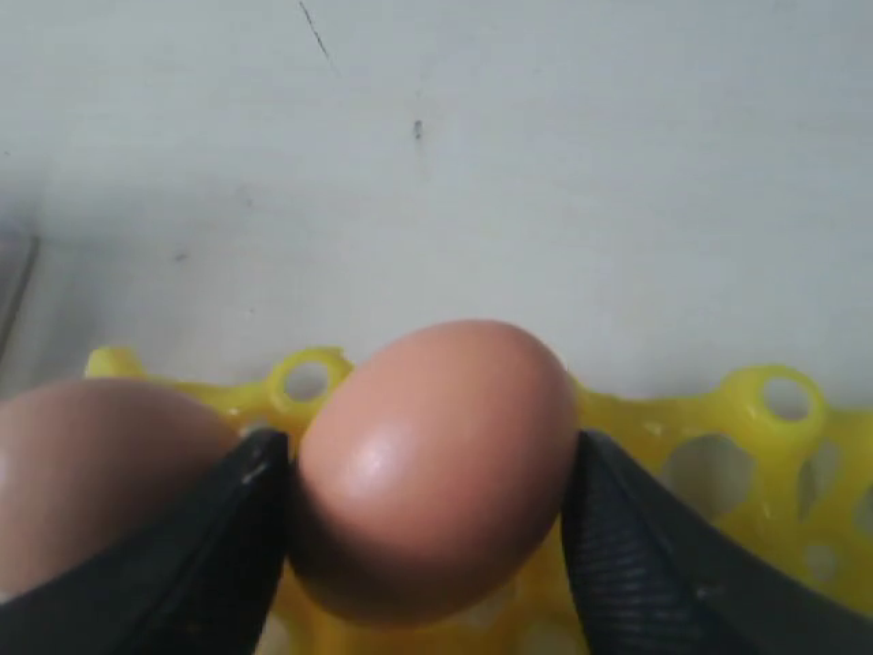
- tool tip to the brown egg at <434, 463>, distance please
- about 32 mm
